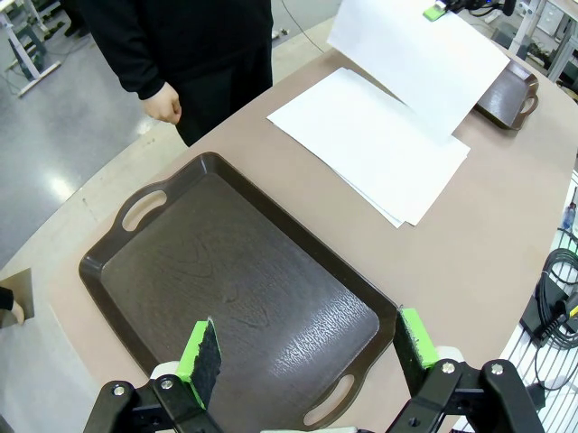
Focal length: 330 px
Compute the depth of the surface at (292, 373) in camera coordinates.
37.9 cm
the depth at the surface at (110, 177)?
163.0 cm
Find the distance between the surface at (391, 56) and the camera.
50.8 cm
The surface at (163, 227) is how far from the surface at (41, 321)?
142.8 cm
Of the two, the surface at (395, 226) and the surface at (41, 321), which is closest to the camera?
the surface at (395, 226)
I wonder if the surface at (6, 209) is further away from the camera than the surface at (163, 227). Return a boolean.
true
